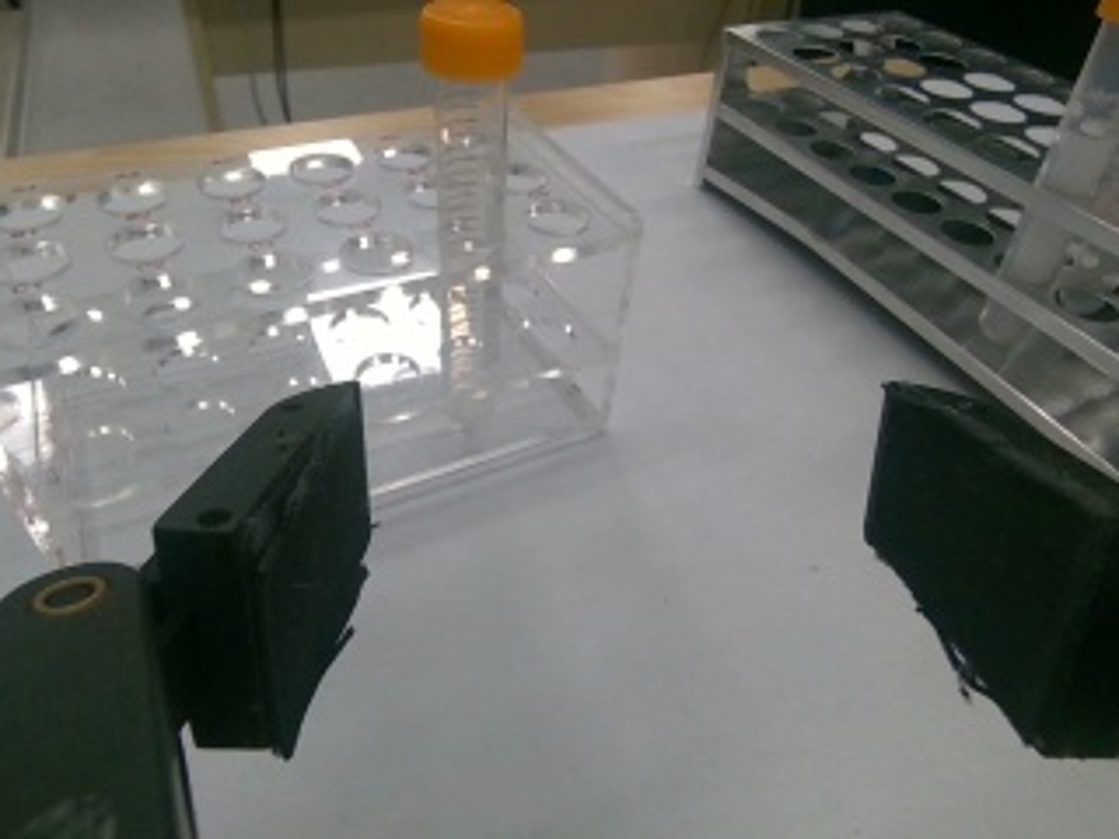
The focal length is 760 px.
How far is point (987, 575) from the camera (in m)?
0.08
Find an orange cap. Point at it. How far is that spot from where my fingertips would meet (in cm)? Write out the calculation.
Where the fingertips would meet: pixel (609, 433), depth ≈ 11.2 cm
Orange cap: pixel (473, 40), depth ≈ 14.8 cm
Forward = object depth − fingertip depth = 14.8 − 11.2 = 3.6 cm
Right of the fingertips ≈ -2.3 cm
Down from the fingertips ≈ -7.6 cm
Straight-line distance = √(forward² + right² + down²) = √(3.6² + (-2.3)² + (-7.6)²) = 8.7 cm
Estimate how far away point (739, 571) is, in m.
0.20
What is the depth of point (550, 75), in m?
2.12
